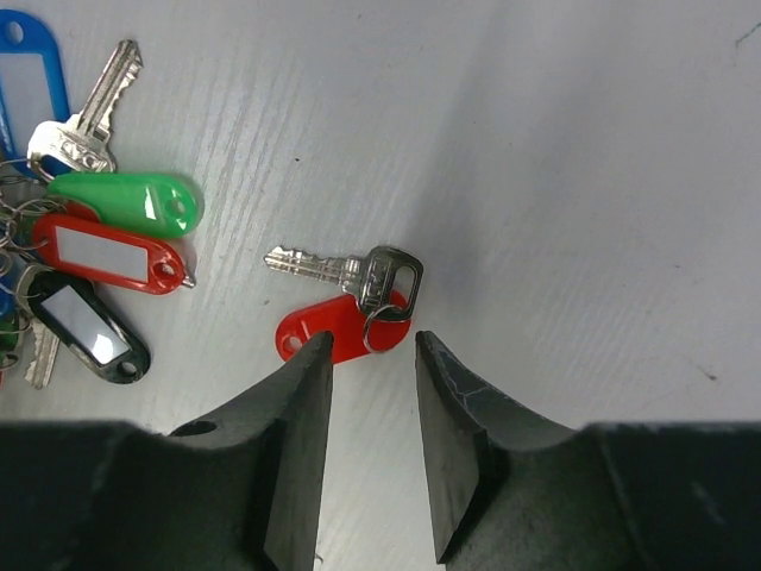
Operator: If an outpainting tool extended the scene outward past the small silver key seen at (369, 276), away from the red-tagged key seen at (90, 250), which border would grow, right or left?
Robot: right
Operator: If this photo were mirrored top-to-bottom, would the small silver key seen at (369, 276) appear on the right or left of the red-tagged key seen at (90, 250)?
Robot: right
Operator: Which side of the green-tagged key seen at (149, 205) do I put my fingers on to slide it closer to the gripper, right or left, in the camera view?
Robot: left
